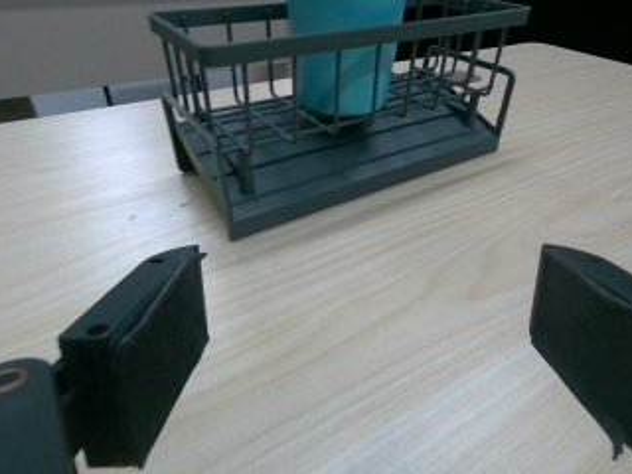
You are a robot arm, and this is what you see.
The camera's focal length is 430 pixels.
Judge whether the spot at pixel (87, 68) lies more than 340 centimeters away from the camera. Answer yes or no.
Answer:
No.
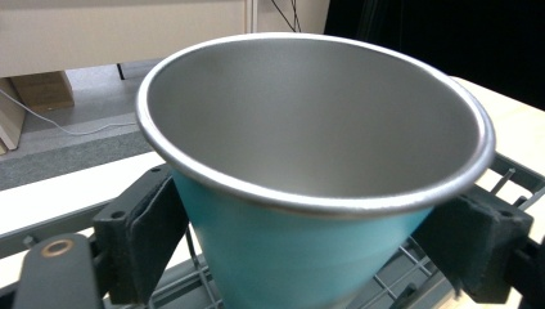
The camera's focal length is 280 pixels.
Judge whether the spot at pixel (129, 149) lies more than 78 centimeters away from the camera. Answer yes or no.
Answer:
Yes.
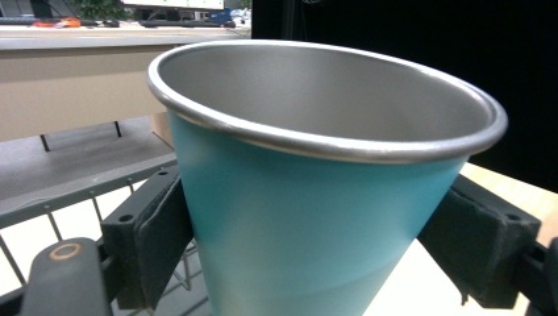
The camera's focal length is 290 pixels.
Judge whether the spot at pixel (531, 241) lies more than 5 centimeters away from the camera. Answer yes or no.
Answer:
Yes.
